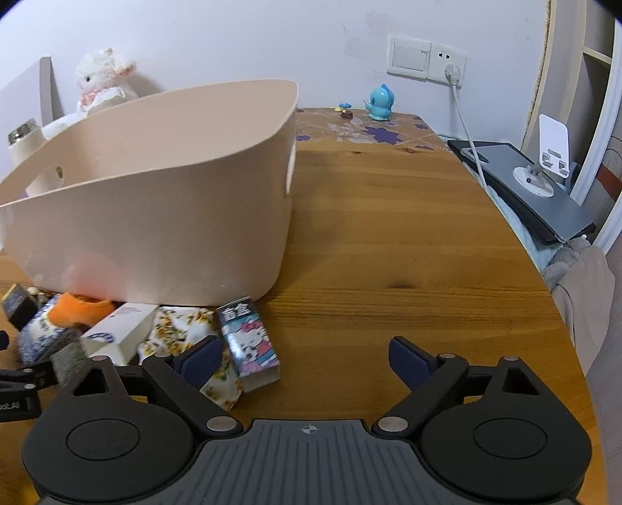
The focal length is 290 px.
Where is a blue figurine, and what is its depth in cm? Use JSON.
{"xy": [381, 99], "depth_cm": 44.8}
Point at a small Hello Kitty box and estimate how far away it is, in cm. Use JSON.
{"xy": [255, 360], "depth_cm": 15.2}
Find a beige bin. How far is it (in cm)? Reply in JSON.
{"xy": [171, 207], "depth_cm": 12.1}
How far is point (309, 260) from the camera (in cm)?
23.5
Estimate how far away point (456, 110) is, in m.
0.517
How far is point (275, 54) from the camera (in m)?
0.444
